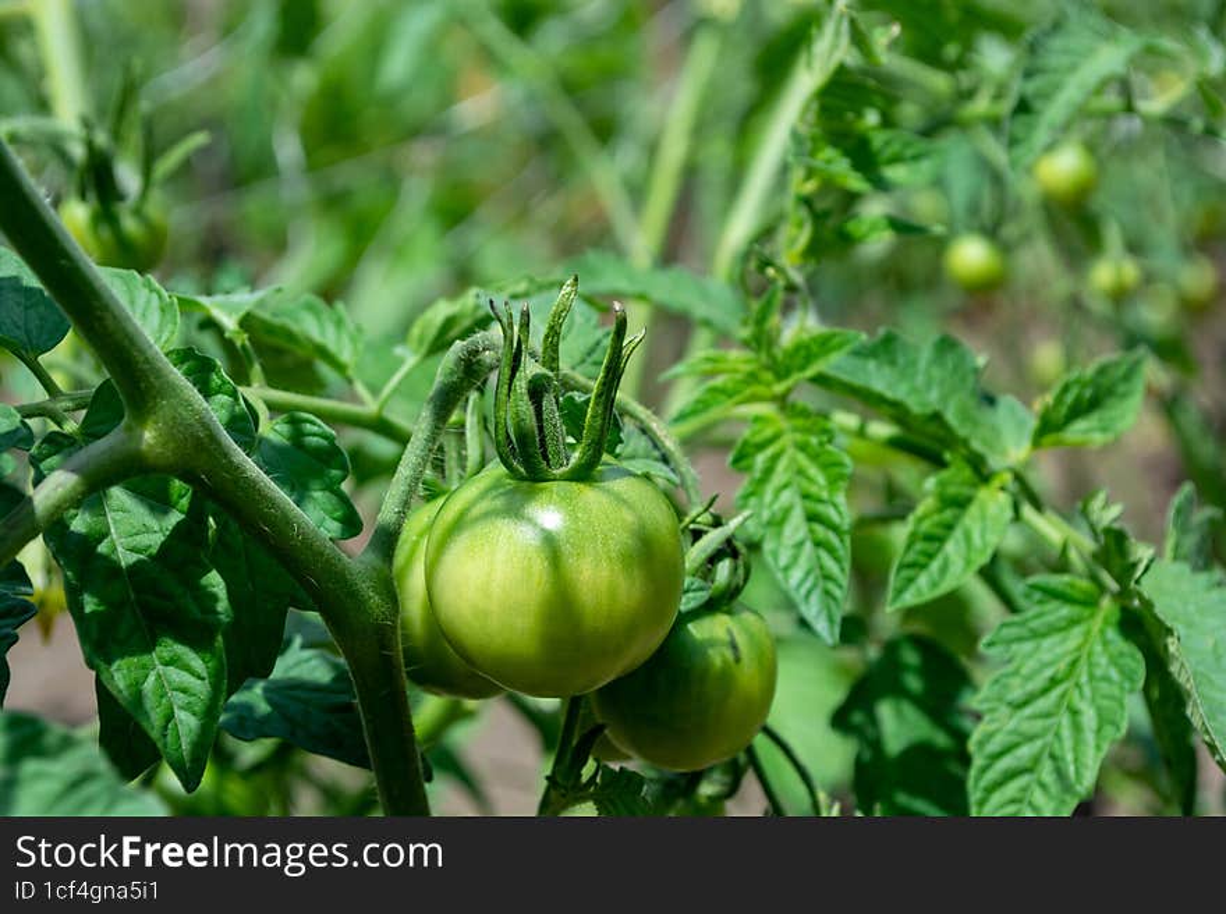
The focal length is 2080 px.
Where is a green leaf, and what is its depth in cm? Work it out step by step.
Pixel: (145, 605)
Opposite edges: (87, 415), (201, 775)
Span in pixels = √((201 - 87)² + (775 - 415)²) = 378 px
Physical span ≈ 8.6 cm
Distance = focal length · physical span / span in pixels = 2080 · 8.6 / 378 = 47.3 cm
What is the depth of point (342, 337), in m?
0.610
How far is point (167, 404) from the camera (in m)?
0.455
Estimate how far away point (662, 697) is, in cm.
52.1
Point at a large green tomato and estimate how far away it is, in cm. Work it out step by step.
Pixel: (555, 578)
Opposite edges: (427, 584), (683, 570)
Span in pixels = √((683 - 427)² + (584 - 570)²) = 256 px
Physical span ≈ 5.8 cm
Distance = focal length · physical span / span in pixels = 2080 · 5.8 / 256 = 47.1 cm
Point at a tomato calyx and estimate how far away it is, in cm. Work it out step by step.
Pixel: (542, 393)
Opposite edges: (541, 481), (573, 276)
Span in pixels = √((573 - 541)² + (481 - 276)²) = 207 px
Physical span ≈ 4.7 cm
Distance = focal length · physical span / span in pixels = 2080 · 4.7 / 207 = 47.2 cm
